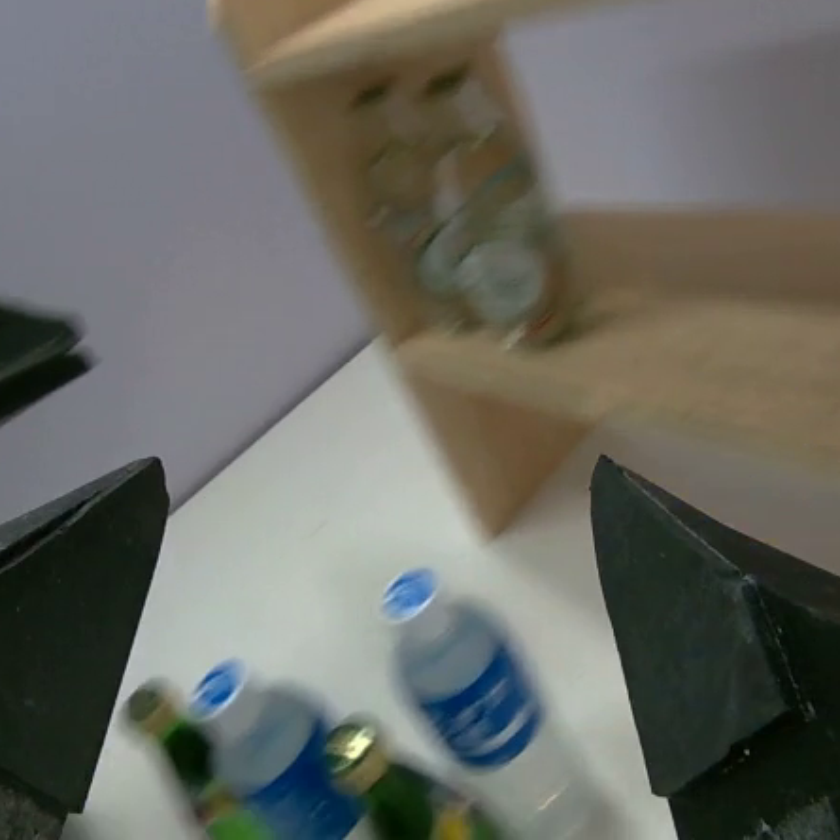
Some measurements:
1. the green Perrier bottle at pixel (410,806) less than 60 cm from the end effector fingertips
yes
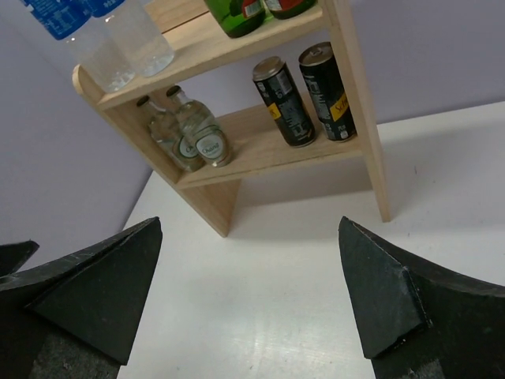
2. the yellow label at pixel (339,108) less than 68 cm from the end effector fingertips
yes
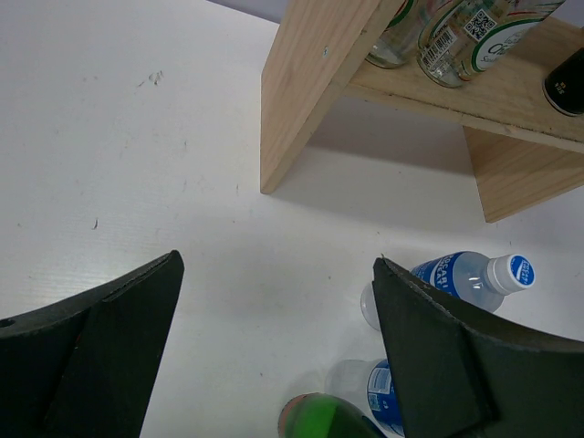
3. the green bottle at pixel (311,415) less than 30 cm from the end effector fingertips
yes
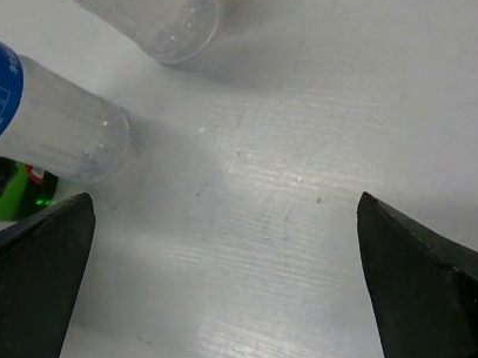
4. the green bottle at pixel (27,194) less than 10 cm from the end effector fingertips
no
